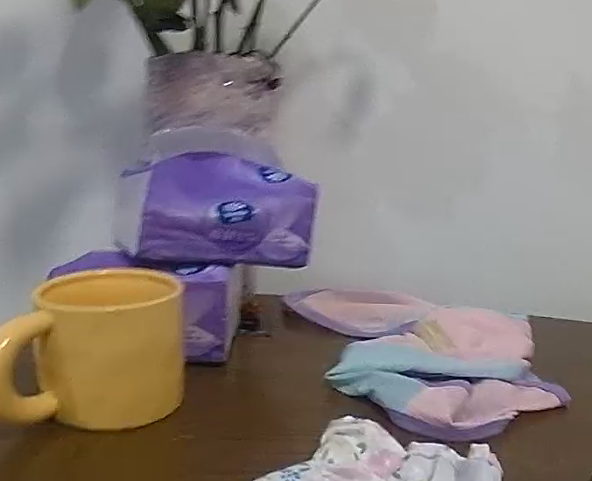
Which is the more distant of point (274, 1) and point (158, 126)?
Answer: Point (274, 1)
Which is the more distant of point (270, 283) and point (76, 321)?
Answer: Point (270, 283)
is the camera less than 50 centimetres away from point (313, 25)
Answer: Nope
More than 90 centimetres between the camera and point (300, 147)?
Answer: Nope
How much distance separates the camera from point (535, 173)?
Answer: Roughly 69.3 centimetres
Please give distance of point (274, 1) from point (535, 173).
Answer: Roughly 33.6 centimetres
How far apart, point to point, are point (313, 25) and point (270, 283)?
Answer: Roughly 28.5 centimetres
